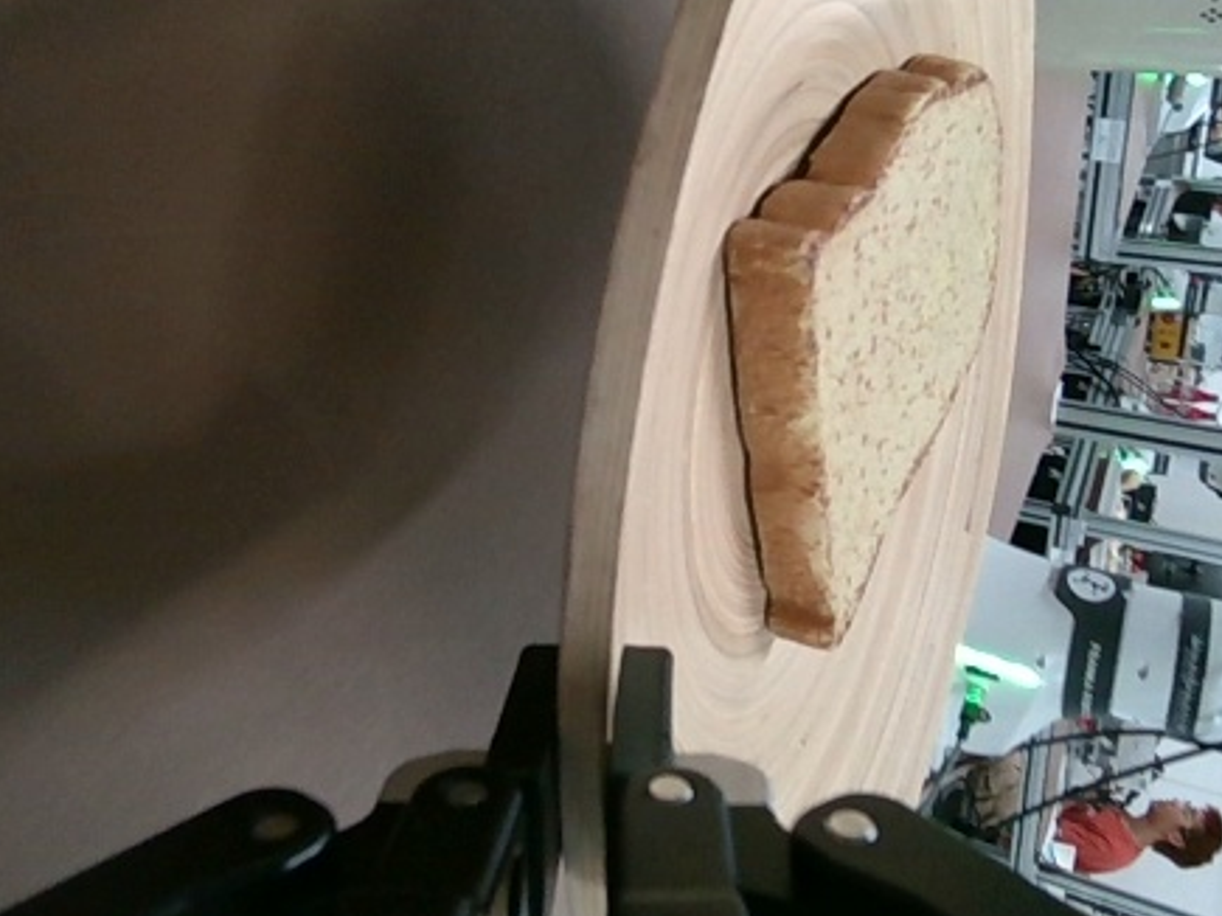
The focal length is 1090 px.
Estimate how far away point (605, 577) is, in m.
0.14
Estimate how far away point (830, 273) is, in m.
0.20
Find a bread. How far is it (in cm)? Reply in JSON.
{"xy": [861, 265], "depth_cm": 21.3}
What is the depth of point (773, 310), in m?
0.20
